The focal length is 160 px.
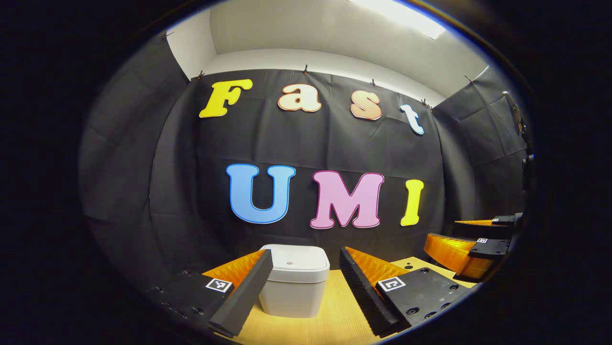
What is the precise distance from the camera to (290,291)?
28.4cm

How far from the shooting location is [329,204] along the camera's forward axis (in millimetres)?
701

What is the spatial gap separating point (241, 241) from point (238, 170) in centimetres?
42.5

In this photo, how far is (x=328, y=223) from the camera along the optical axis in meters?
0.701

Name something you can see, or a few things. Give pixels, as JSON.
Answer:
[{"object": "wood-grain tabletop", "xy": [336, 321]}]

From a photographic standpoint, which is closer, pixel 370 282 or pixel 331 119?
pixel 370 282

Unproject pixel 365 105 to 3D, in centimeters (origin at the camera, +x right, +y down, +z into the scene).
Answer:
(34.3, -47.4, 76.0)

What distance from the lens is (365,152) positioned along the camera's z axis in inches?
28.58

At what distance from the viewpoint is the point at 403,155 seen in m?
0.729

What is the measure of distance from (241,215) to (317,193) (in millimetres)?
388

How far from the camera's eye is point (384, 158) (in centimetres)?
72.5

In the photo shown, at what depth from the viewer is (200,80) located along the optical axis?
2.258 ft

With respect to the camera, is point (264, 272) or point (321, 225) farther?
point (321, 225)

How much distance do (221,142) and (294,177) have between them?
433mm

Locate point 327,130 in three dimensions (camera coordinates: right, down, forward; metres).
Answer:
(0.107, -0.264, 0.729)

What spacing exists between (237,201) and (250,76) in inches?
33.43

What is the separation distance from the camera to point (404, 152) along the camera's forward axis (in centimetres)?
73.1
